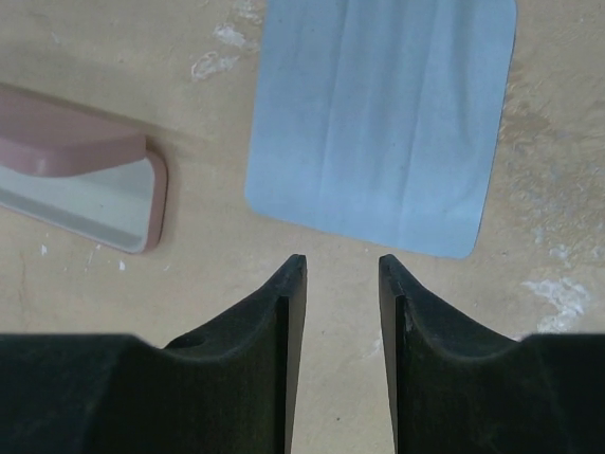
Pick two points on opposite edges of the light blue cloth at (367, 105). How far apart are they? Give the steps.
Physical span ≈ 13.4 cm
Endpoints: (258, 87), (498, 128)
Span in the image = √((498 - 258)² + (128 - 87)²) = 243 px
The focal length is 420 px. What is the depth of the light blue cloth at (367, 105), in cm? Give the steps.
Distance from the camera = focal length × physical span / span in the image = 420 × 13.4 / 243 = 23.2 cm
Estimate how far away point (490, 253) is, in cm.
22.2
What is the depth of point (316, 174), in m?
0.239
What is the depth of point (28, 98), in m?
0.267
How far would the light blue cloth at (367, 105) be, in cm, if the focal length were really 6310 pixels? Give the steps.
Distance from the camera = focal length × physical span / span in the image = 6310 × 13.4 / 243 = 348.0 cm
